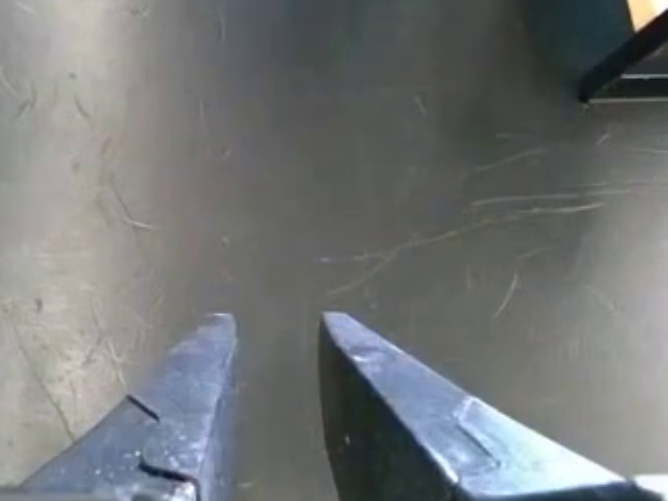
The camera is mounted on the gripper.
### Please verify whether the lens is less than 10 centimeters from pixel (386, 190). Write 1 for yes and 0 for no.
0

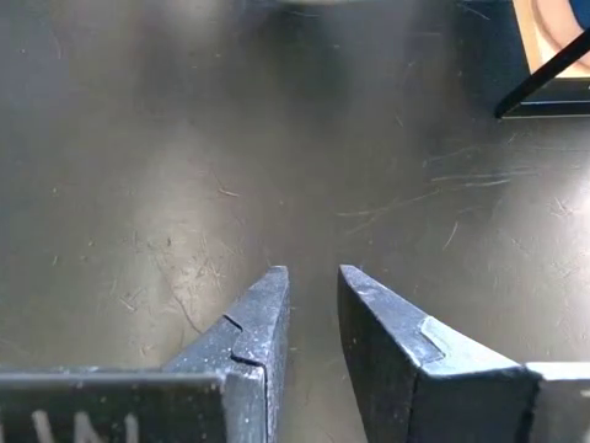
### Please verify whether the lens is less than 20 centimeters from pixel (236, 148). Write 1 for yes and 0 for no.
0

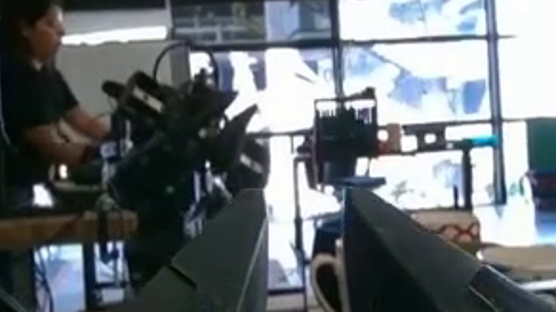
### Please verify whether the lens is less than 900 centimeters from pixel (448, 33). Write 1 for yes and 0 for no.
1

